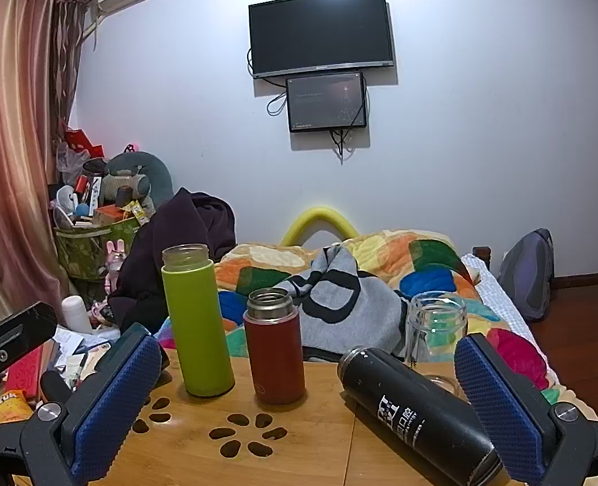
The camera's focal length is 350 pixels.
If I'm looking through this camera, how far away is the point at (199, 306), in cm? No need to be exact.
37 centimeters

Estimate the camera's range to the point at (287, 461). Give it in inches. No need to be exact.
11 inches

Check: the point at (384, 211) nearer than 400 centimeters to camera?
yes

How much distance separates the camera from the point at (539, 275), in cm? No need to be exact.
148 centimeters

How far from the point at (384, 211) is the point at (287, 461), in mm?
1674 millimeters

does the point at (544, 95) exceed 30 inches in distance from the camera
yes

